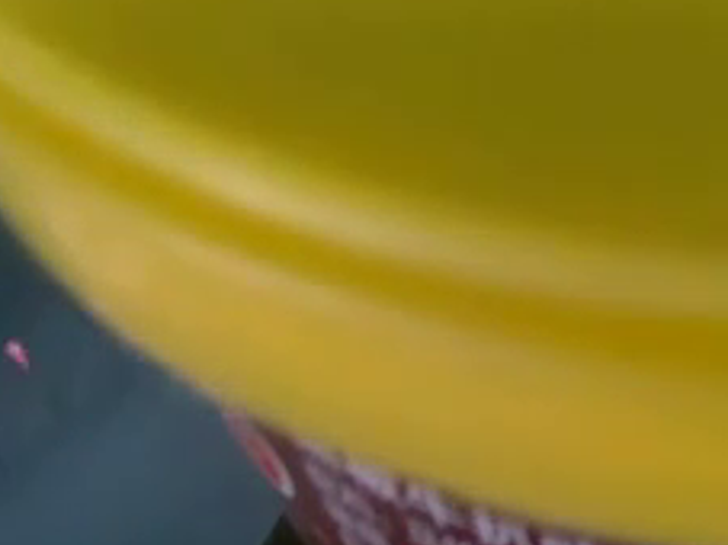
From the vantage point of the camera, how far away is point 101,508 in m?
0.38

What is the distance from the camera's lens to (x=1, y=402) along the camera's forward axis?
0.37 metres

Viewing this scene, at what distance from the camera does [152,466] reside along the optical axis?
15.01 inches

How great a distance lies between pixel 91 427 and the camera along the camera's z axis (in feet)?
1.29
